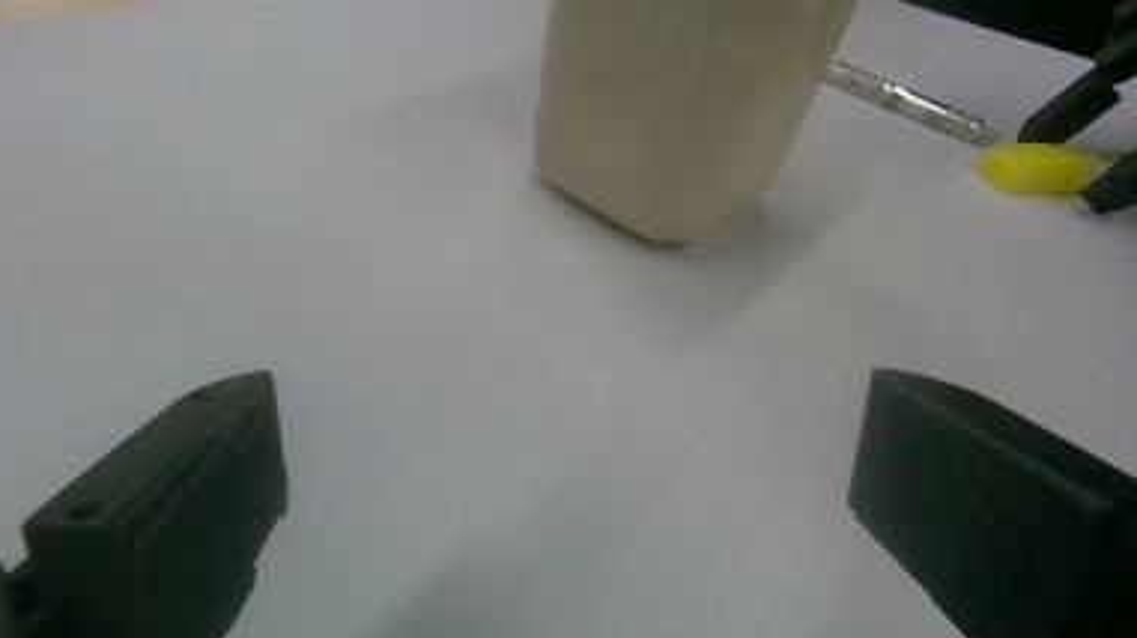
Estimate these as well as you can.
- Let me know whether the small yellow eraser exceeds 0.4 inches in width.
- yes
